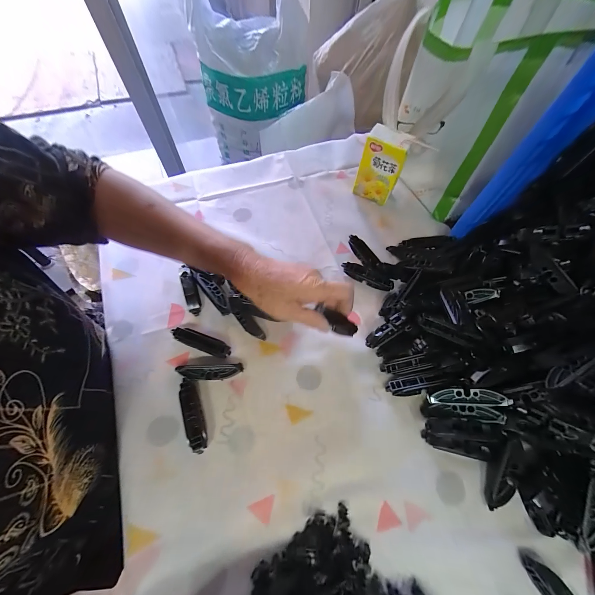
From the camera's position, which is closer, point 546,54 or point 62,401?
point 62,401

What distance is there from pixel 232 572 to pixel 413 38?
24.29 inches

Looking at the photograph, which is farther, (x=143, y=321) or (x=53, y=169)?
(x=143, y=321)

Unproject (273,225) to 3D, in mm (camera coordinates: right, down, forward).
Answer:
(-41, -126, 447)

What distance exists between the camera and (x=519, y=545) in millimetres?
261

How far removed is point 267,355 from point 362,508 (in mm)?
195

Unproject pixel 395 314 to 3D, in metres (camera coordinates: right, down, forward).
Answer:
(0.130, 0.023, 0.340)

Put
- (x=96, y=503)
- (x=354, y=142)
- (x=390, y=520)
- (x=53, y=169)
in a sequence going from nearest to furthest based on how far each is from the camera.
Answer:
(x=53, y=169) → (x=390, y=520) → (x=96, y=503) → (x=354, y=142)

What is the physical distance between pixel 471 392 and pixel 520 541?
0.486 ft

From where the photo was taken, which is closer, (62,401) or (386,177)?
(62,401)

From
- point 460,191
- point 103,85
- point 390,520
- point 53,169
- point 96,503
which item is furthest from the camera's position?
point 103,85

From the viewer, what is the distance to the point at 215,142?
134.5 cm

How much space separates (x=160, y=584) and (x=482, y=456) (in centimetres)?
34.8

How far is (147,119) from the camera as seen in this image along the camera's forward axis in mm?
944

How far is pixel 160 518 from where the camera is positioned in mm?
260

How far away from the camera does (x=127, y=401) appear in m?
0.31

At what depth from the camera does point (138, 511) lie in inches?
10.31

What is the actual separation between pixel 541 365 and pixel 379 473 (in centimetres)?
20.9

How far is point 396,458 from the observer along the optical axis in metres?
0.30

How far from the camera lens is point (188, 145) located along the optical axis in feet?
4.59

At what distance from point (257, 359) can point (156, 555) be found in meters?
0.20

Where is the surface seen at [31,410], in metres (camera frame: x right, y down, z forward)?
(-0.223, 0.095, 0.216)

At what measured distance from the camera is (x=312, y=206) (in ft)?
1.53
